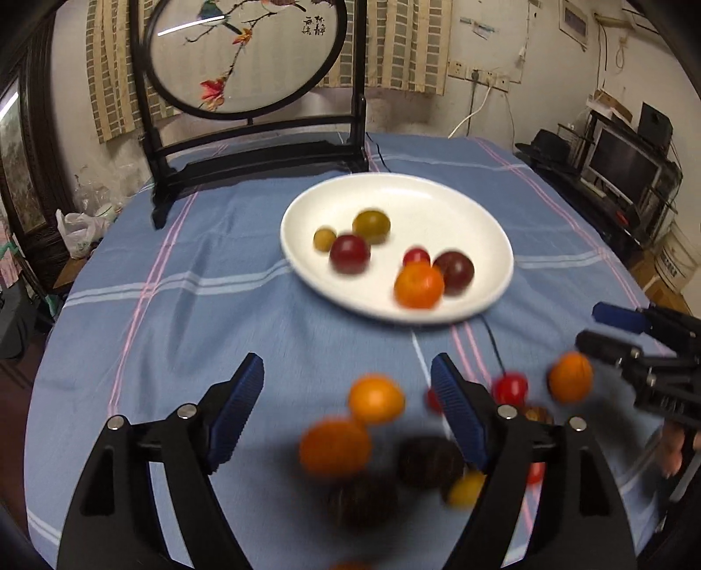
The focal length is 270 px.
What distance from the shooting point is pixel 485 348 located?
0.21m

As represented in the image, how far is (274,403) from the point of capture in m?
0.18

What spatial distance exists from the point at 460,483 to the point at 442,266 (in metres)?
0.18

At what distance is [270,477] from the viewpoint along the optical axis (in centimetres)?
14.2

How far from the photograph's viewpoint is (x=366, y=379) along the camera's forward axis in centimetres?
17.0

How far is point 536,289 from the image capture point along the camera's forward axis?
10.23 inches

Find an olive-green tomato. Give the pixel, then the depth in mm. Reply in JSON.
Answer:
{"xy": [371, 226], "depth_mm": 278}

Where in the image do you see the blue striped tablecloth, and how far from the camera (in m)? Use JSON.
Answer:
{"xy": [184, 307], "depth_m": 0.232}

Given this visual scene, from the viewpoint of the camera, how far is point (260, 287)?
0.830 ft

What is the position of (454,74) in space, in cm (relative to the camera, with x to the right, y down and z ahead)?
(46.0, -91.1, 80.3)

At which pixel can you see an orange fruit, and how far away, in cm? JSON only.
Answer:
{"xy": [419, 285], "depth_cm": 21.1}

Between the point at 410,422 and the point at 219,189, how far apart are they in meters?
0.43

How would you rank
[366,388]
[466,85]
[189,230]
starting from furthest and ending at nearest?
1. [466,85]
2. [189,230]
3. [366,388]

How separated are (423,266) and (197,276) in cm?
23.0

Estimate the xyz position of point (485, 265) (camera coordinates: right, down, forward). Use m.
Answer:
(0.151, -0.025, 0.265)

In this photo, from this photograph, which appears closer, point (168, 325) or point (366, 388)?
point (366, 388)

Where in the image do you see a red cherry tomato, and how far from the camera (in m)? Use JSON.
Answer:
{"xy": [509, 388], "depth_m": 0.164}

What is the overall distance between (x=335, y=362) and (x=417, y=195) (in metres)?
0.26

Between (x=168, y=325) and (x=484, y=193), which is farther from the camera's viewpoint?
(x=484, y=193)

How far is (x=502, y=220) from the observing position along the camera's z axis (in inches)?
14.00

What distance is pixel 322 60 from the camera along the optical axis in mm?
289
